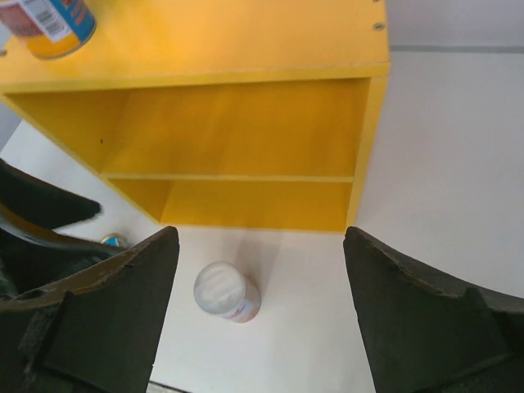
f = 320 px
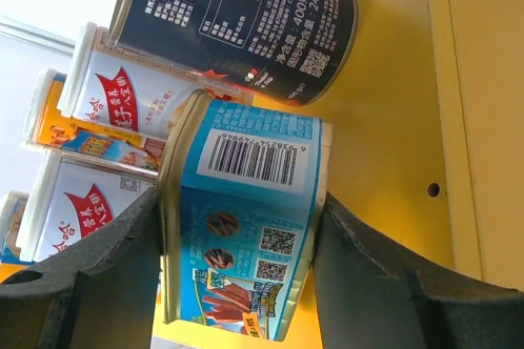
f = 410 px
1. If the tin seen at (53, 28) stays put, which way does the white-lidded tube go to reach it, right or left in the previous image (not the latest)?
left
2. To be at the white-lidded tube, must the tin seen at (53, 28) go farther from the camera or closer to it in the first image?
farther
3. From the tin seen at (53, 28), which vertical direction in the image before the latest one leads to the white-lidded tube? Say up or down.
down
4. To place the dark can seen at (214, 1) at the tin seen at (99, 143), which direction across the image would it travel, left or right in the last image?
left
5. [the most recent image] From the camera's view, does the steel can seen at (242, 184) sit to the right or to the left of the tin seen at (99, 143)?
right
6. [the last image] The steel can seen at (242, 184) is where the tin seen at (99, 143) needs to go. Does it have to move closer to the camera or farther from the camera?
closer
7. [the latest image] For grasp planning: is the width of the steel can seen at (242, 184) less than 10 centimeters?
yes
